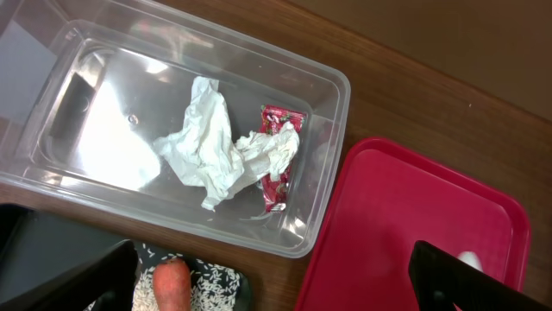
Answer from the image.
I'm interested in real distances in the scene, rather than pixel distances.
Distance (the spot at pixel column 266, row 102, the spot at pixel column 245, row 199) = 126 millimeters
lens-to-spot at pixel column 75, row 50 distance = 325 millimeters
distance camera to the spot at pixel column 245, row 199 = 340 millimeters
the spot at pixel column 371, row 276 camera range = 359 millimeters
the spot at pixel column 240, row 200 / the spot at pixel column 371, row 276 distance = 195 millimeters
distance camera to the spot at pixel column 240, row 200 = 339 millimeters
